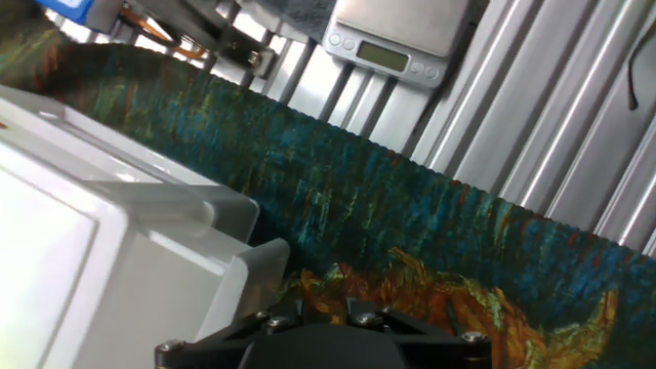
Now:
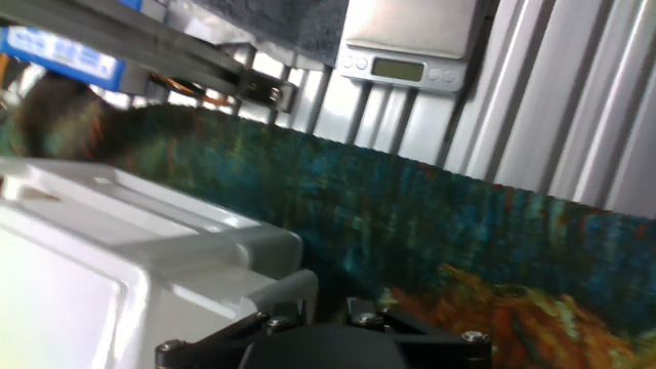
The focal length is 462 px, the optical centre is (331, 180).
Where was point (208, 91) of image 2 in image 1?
[183, 42]
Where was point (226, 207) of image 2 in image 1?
[183, 163]
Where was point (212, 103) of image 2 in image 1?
[184, 54]
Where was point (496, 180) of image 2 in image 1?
[455, 177]
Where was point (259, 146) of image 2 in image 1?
[229, 107]
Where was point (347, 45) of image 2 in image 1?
[337, 23]
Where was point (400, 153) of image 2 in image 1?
[370, 137]
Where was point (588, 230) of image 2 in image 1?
[528, 233]
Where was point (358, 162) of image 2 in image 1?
[328, 140]
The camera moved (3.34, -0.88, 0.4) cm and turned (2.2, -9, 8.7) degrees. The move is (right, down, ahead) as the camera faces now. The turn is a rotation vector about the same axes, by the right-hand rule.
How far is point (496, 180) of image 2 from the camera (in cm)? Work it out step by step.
In image 1: (455, 177)
Lens distortion: small
Without the rotation = (455, 177) rotated by (-2.2, 9, -8.7) degrees = (536, 170)
Parallax in x = 536 - 496 = 40 px
Pixels from centre = 536 - 331 = 205 px
Depth = (focal length · move right - pixels from centre · move ahead) / parallax = (462 · 3.34 - 205 · 0.4) / 40 = (1543.08 - 82) / 40 = 1461.08 / 40 = 36.5 cm
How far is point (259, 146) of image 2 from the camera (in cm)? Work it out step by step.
In image 1: (229, 107)
Lens distortion: small
Without the rotation = (229, 107) rotated by (-2.2, 9, -8.7) degrees = (295, 137)
Parallax in x = 295 - 259 = 36 px
Pixels from centre = 295 - 331 = -36 px
Depth = (focal length · move right - pixels from centre · move ahead) / parallax = (462 · 3.34 - (-36) · 0.4) / 36 = (1543.08 - (-14.4)) / 36 = 1557.48 / 36 = 43.3 cm
